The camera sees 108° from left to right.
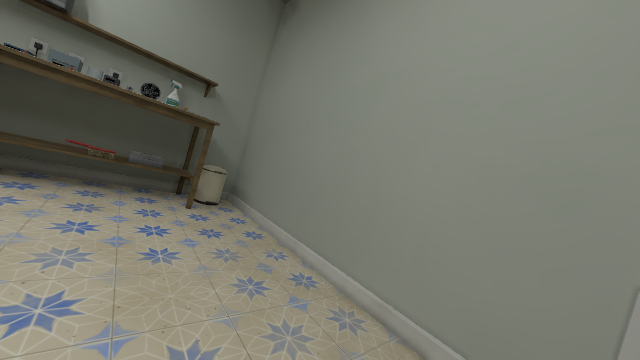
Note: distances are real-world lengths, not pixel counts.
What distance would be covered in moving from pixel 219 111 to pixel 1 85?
1.464 m

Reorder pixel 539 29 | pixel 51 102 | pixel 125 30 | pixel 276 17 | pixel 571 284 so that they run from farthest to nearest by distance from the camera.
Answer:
pixel 276 17 → pixel 125 30 → pixel 51 102 → pixel 539 29 → pixel 571 284

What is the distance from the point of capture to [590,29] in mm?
813

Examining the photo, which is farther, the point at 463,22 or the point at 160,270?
the point at 463,22

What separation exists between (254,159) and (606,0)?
8.070 ft

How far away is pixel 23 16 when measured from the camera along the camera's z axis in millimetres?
1633

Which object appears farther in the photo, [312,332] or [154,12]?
[154,12]

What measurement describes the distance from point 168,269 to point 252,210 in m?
1.248

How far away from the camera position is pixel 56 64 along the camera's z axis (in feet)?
4.569

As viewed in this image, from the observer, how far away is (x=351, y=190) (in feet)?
4.766

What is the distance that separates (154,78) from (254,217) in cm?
158.3

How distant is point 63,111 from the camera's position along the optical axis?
1.840m

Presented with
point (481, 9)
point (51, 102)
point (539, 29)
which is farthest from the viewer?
point (51, 102)

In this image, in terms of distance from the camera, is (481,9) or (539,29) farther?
(481,9)

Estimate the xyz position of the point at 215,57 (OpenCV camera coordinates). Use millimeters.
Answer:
(-1091, -1279, 2430)

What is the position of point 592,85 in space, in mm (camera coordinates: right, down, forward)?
(916, -318, 782)

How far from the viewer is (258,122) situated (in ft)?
8.703

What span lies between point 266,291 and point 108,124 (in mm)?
2082

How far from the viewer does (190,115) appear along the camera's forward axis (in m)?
1.883

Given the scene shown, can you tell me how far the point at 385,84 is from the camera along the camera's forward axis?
142.6 cm

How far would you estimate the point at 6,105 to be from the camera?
1663mm

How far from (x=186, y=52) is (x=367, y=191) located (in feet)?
7.347

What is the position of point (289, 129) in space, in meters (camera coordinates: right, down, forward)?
(-0.280, -0.463, 2.134)
